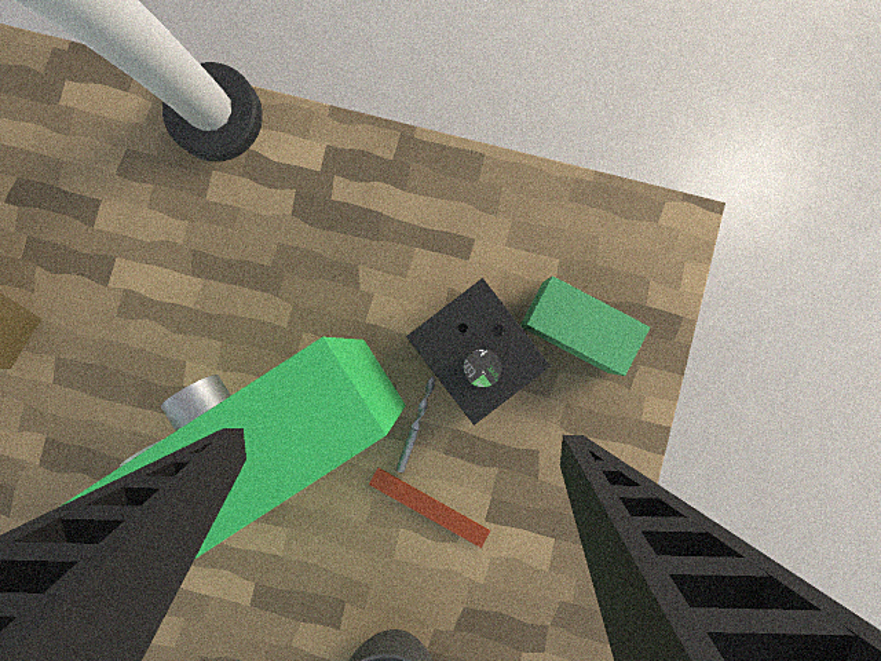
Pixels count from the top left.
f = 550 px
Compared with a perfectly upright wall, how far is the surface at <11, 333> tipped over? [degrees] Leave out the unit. 0
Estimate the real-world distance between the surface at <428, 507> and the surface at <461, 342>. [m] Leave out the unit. 0.171
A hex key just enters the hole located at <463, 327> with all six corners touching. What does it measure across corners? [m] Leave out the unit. 0.009
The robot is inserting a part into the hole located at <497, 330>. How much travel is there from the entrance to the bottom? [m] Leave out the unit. 0.004
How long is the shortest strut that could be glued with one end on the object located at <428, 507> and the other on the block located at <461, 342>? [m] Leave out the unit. 0.086
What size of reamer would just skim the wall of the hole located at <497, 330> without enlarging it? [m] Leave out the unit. 0.011
